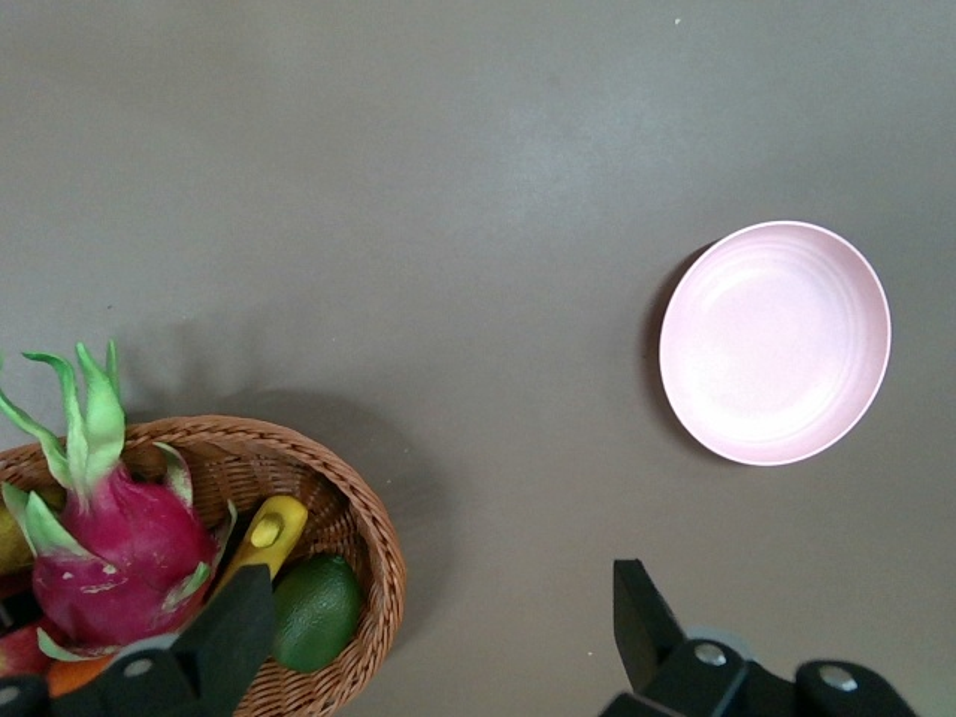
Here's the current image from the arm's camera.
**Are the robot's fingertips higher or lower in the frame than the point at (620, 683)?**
The robot's fingertips are higher in the frame.

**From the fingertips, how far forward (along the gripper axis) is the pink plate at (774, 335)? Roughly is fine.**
About 32cm.

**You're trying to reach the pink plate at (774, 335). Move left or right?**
Right, that's it.

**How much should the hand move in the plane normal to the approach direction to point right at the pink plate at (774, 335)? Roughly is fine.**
Move the gripper 26cm right and 4cm up.

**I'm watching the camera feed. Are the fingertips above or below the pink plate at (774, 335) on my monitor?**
The fingertips appear below the pink plate at (774, 335) in the shot.

